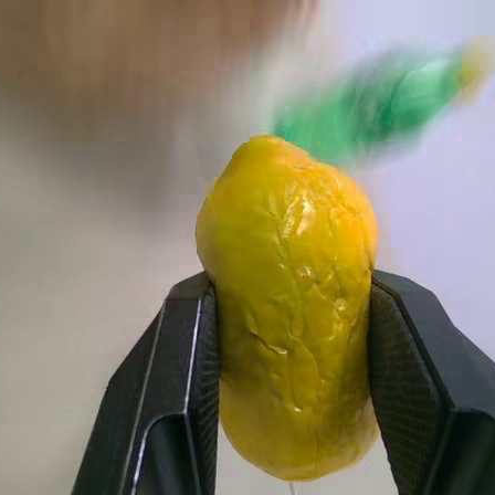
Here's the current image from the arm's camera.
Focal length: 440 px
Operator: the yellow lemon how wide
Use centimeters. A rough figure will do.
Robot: About 3 centimetres
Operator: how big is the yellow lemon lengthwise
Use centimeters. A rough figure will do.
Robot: About 7 centimetres
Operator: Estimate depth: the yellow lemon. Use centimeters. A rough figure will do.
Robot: About 8 centimetres
